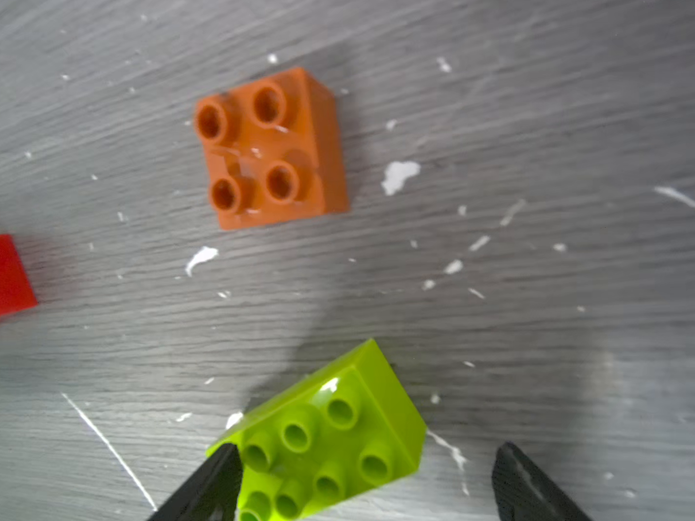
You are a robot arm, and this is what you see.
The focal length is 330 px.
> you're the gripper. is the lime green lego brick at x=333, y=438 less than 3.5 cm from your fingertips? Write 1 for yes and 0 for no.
1
